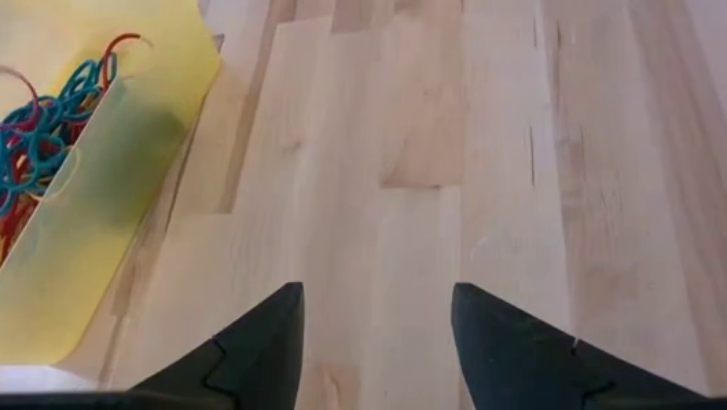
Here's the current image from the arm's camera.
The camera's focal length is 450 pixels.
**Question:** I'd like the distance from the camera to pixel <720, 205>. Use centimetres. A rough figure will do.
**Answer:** About 20 cm

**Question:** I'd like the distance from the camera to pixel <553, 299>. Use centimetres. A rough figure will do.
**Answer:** About 20 cm

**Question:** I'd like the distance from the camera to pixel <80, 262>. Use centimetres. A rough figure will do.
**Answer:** About 23 cm

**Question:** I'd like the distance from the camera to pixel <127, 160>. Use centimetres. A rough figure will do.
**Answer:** About 25 cm

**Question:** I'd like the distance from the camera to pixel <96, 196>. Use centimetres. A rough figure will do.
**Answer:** About 24 cm

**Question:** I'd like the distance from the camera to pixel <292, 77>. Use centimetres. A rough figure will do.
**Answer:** About 30 cm

